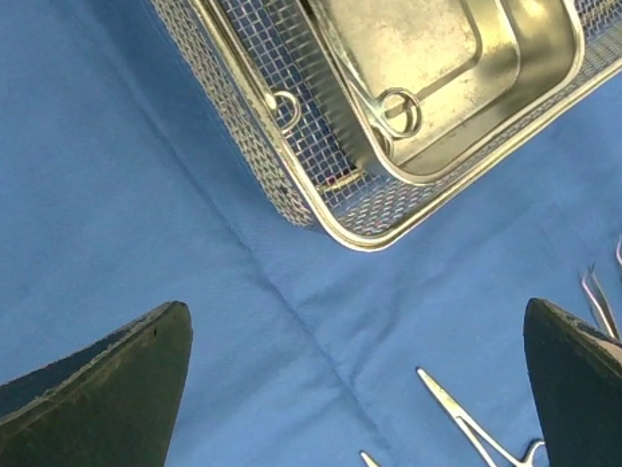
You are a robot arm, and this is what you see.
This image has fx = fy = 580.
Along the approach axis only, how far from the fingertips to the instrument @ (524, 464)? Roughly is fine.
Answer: ~5 centimeters
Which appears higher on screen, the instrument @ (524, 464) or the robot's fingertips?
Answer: The robot's fingertips
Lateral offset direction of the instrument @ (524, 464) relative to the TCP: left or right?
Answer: Right
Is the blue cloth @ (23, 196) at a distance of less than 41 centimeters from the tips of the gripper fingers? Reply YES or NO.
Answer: YES
